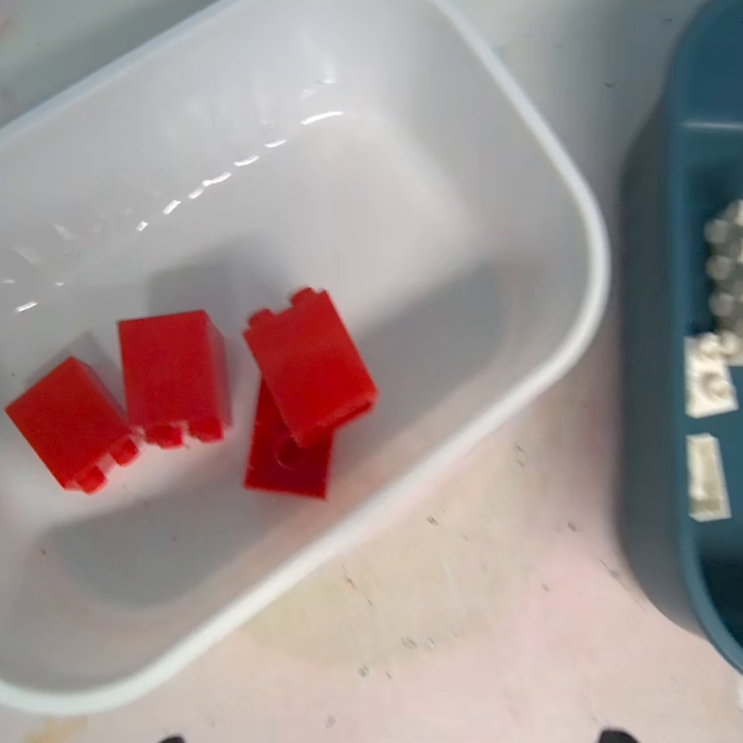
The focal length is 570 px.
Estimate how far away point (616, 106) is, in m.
0.275
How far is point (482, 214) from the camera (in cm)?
25.1
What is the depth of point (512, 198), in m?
0.228
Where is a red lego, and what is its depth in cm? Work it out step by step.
Pixel: (66, 417)
Edges: (40, 380), (107, 468)
Apparent span = sqrt((107 - 40)**2 + (468 - 380)**2) = 111 px
Real span ~ 4.1 cm
Depth = focal length * real span / apparent span = 570 * 4.1 / 111 = 21.1 cm
